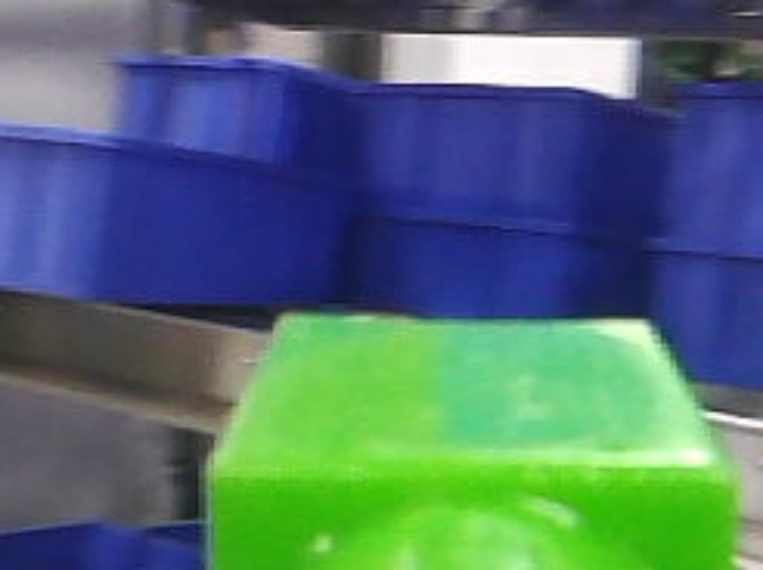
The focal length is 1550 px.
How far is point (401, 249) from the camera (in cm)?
180.4
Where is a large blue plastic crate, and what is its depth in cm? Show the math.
Pixel: (66, 212)
Edges: (93, 296), (115, 137)
Size in pixels = √((115 − 93)² + (296 − 137)²) = 161 px
Real size ≈ 16.8 cm
Distance from the camera = focal length × real size ÷ size in pixels = 1550 × 16.8 ÷ 161 = 161.7 cm
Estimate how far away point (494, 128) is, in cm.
174.5
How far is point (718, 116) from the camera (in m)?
1.509
